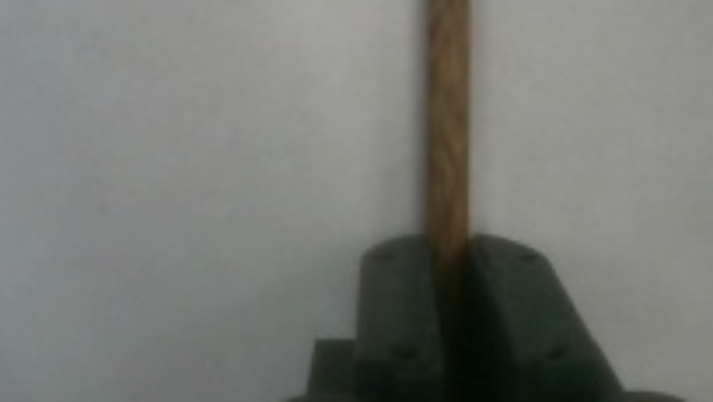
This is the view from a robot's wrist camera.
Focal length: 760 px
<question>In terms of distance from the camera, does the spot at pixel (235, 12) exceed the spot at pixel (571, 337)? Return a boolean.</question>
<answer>True</answer>
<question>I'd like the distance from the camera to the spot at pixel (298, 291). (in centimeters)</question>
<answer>11.0</answer>
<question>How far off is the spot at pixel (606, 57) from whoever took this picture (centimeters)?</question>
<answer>10.6</answer>
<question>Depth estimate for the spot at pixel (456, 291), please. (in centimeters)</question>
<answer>9.3</answer>
